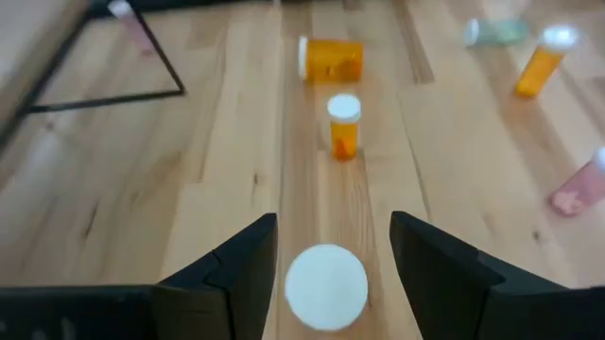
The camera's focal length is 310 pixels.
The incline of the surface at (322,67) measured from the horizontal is 82 degrees.
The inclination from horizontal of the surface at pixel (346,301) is 4 degrees.
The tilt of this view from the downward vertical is 34 degrees.
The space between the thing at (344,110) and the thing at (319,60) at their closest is 9cm.
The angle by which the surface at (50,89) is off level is 0 degrees.
